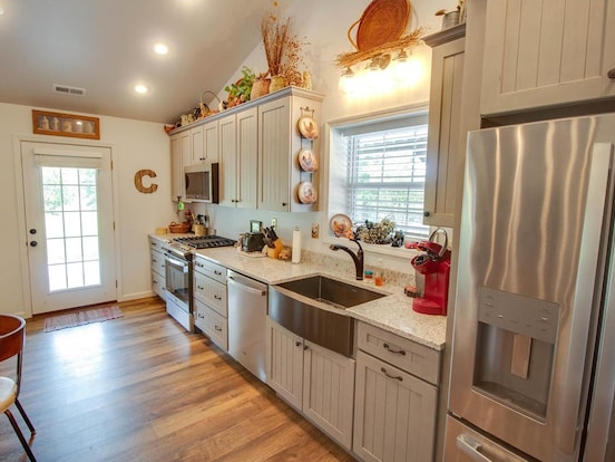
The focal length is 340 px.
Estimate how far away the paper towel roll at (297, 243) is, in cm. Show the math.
Opposite edges: (297, 228), (296, 263)
True size ≈ 31.4 cm
Size in pixels = √((297 - 296)² + (263 - 228)²) = 35 px
Distance from the camera = focal length · true size / size in pixels = 340 · 31.4 / 35 = 305.0 cm
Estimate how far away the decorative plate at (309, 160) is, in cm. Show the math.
Opposite edges: (307, 148), (307, 172)
True size ≈ 19.7 cm
Size in pixels = 172 - 148 = 24 px
Distance from the camera = focal length · true size / size in pixels = 340 · 19.7 / 24 = 279.1 cm
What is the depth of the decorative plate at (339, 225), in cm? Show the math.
Opposite edges: (341, 213), (341, 237)
True size ≈ 19.7 cm
Size in pixels = 237 - 213 = 24 px
Distance from the camera = focal length · true size / size in pixels = 340 · 19.7 / 24 = 279.1 cm
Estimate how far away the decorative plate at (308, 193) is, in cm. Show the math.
Opposite edges: (307, 181), (307, 204)
True size ≈ 19.4 cm
Size in pixels = 204 - 181 = 23 px
Distance from the camera = focal length · true size / size in pixels = 340 · 19.4 / 23 = 286.8 cm
